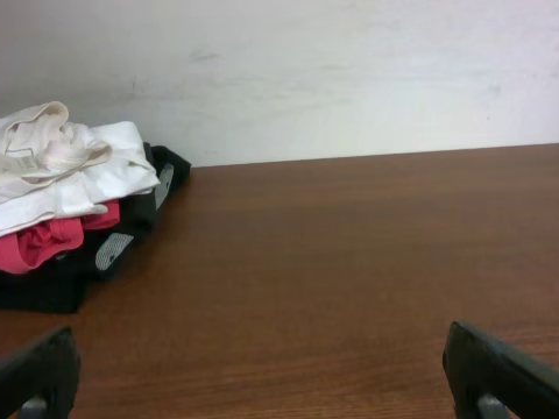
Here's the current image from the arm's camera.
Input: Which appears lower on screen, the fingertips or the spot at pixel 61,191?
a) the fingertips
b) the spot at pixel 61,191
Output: a) the fingertips
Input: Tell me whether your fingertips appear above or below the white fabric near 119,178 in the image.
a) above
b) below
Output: b) below
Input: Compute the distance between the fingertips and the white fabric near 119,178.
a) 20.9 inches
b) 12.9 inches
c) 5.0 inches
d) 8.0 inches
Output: b) 12.9 inches
